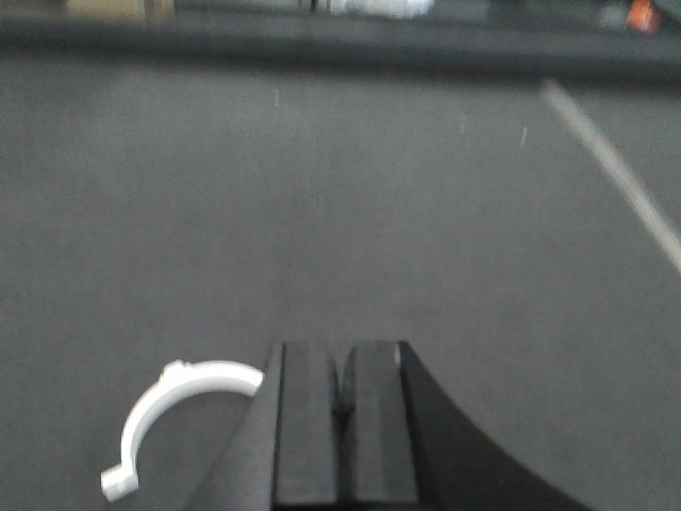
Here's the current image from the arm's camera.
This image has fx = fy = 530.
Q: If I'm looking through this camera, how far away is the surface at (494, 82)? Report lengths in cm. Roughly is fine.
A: 102 cm
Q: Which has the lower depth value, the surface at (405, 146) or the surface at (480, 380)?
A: The surface at (480, 380)
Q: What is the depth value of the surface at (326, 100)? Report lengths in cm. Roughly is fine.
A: 91 cm
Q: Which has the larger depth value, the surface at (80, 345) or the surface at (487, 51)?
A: The surface at (487, 51)
